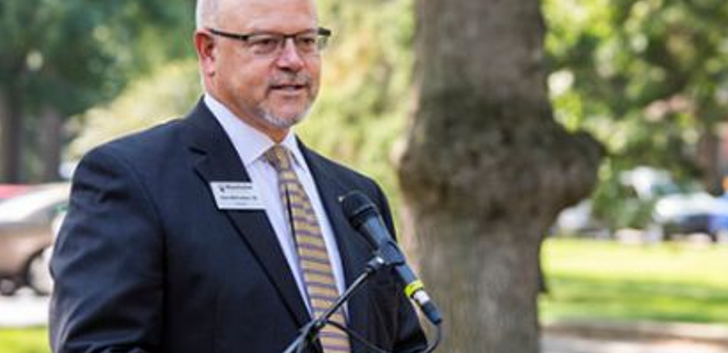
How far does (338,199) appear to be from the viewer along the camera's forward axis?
4340 mm

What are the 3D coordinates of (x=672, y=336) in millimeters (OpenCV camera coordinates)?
(3297, 1711, 22826)

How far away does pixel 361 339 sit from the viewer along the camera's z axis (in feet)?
13.4

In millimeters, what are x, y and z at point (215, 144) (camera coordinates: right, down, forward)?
(-290, -62, 4206)

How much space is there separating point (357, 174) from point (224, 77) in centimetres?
50

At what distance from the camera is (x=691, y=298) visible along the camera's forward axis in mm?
30050

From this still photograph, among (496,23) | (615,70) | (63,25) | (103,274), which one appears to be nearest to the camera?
(103,274)

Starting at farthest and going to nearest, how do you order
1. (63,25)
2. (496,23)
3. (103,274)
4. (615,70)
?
1. (63,25)
2. (615,70)
3. (496,23)
4. (103,274)

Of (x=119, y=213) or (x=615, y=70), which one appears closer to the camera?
(x=119, y=213)

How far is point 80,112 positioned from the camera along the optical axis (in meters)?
58.5

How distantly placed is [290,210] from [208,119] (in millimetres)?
246

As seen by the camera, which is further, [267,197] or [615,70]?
[615,70]

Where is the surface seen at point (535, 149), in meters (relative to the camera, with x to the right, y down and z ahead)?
(0.77, -0.12, 9.65)

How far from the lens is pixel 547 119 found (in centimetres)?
979

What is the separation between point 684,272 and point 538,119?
3001 centimetres

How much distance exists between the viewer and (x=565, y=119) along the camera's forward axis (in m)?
29.0

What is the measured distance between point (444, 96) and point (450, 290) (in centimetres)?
91

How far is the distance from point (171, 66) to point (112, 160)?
194 ft

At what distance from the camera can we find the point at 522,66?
986 centimetres

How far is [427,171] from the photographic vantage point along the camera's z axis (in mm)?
9732

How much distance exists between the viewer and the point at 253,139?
4.23 meters

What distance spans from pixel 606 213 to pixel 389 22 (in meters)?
5.27

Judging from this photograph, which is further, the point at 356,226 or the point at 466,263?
the point at 466,263
